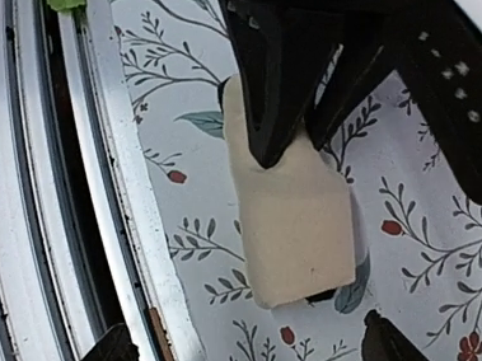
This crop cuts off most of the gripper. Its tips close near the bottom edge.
Left or right of the gripper: the beige cloth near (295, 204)?
right
Along the gripper's pointing direction, how far is the fingertip plane from the beige cloth? A rough figure will do.
7 centimeters
